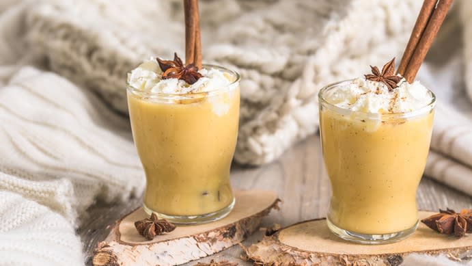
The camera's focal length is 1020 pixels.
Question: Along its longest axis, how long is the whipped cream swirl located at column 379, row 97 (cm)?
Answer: 6.0 centimeters

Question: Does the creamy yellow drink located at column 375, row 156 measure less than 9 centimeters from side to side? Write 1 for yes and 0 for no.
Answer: 1

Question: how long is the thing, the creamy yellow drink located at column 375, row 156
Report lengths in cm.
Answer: 9.2 centimeters

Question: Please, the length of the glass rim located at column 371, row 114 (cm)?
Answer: 6.3 centimeters

